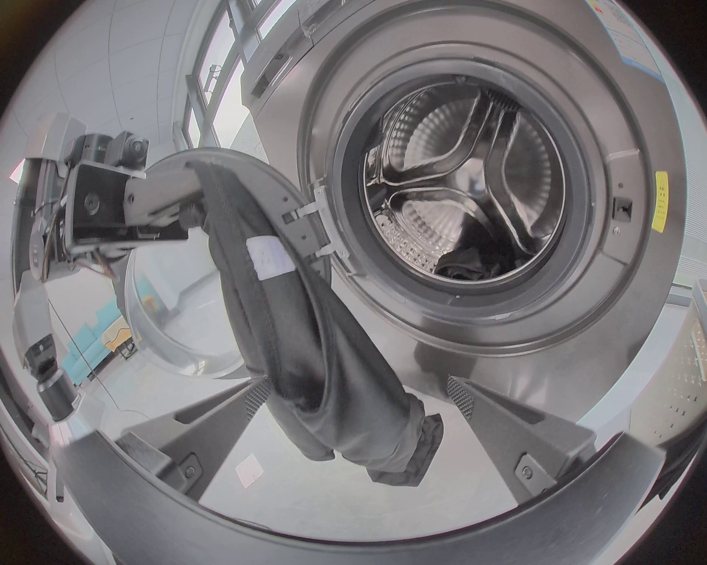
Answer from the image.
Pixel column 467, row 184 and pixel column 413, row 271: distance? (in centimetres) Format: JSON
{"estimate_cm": 25.9}
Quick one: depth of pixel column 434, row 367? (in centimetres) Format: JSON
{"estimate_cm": 35.1}
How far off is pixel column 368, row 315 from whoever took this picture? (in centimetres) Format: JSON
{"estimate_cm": 40.8}
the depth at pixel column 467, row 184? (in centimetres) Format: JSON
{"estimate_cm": 37.8}
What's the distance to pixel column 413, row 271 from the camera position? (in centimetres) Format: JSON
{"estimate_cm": 34.6}
